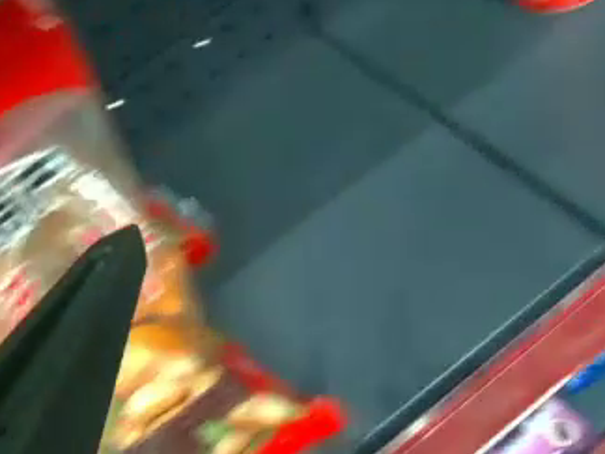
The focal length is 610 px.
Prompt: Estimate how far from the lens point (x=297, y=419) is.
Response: Roughly 11.0 in.

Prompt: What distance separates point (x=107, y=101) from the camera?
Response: It's 17.2 in away.

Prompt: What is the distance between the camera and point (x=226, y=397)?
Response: Point (x=226, y=397) sits about 10.4 in away.

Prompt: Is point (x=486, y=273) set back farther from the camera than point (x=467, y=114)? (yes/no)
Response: no

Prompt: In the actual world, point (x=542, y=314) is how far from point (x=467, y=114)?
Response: I get 5.7 in.

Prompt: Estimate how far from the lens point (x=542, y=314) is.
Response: Looks like 11.3 in.

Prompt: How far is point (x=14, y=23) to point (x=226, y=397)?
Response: Just about 8.2 in.

